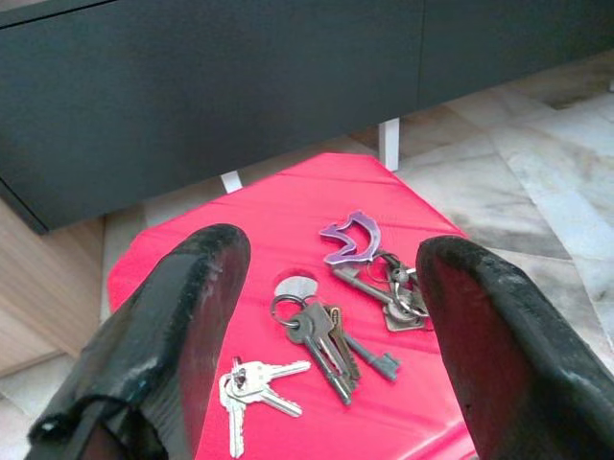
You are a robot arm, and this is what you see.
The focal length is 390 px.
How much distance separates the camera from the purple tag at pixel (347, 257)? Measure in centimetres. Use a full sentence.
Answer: From where the picture was taken, the purple tag at pixel (347, 257) is about 28.2 centimetres away.
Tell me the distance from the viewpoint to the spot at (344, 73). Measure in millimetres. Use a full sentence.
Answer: From the lens, the spot at (344, 73) is about 690 millimetres away.
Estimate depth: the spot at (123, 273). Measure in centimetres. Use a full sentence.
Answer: Looking through the camera, the spot at (123, 273) is about 32.0 centimetres away.
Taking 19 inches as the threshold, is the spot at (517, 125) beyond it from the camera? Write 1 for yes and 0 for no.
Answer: 1
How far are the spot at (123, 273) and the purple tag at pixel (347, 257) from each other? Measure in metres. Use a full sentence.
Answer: The actual distance between the spot at (123, 273) and the purple tag at pixel (347, 257) is close to 0.187 metres.
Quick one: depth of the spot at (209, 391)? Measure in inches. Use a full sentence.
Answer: In this image, the depth of the spot at (209, 391) is roughly 3.0 inches.
